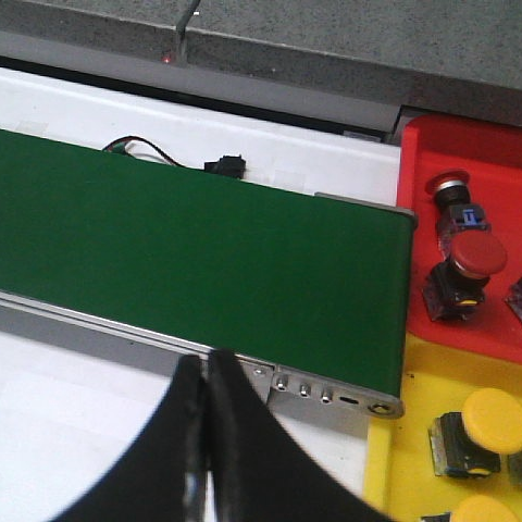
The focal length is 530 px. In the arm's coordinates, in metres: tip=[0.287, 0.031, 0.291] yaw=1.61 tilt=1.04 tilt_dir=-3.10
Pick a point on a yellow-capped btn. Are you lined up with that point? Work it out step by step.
Yellow-capped btn: pixel (492, 426)
Going straight down, the gripper lands: below the picture
Gap right in the picture: about 0.157 m
Gap up in the picture: about 0.066 m
Picture right, in the arm's axes = (cos(yaw), sin(yaw)) = (cos(1.61), sin(1.61)) = (-0.039, 0.999)
Picture up, in the arm's axes = (-sin(yaw), cos(yaw)) = (-0.999, -0.039)
Move = gap right * picture right + gap up * picture up = 0.157 * (-0.039, 0.999) + 0.066 * (-0.999, -0.039) = (-0.072, 0.154) m
Goal = tip + move = (0.287, 0.031) + (-0.072, 0.154) = (0.215, 0.185) m
Length of the move = sqrt((-0.072)^2 + 0.154^2) = 0.170 m
Lined up (within 0.02 m)? 0.170 >= 0.02, so no
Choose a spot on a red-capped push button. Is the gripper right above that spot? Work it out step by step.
Red-capped push button: pixel (480, 256)
Going straight down, the gripper lands: below the picture
Gap right in the picture: about 0.187 m
Gap up in the picture: about 0.184 m
Picture right, in the arm's axes = (cos(yaw), sin(yaw)) = (cos(1.61), sin(1.61)) = (-0.039, 0.999)
Picture up, in the arm's axes = (-sin(yaw), cos(yaw)) = (-0.999, -0.039)
Move = gap right * picture right + gap up * picture up = 0.187 * (-0.039, 0.999) + 0.184 * (-0.999, -0.039) = (-0.191, 0.180) m
Goal = tip + move = (0.287, 0.031) + (-0.191, 0.180) = (0.096, 0.211) m
Length of the move = sqrt((-0.191)^2 + 0.180^2) = 0.262 m
Lined up (within 0.02 m)? 0.262 >= 0.02, so no
